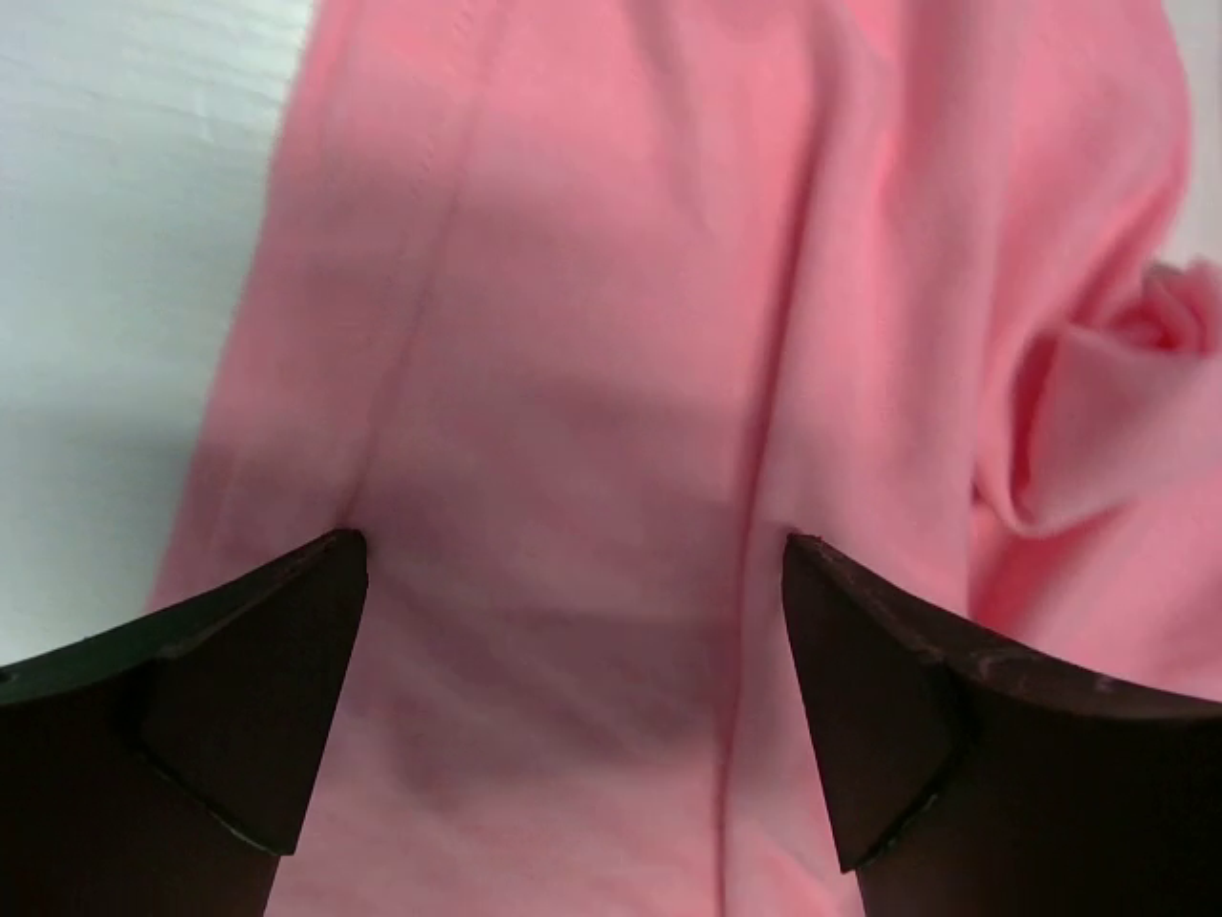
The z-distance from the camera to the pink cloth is 140mm.
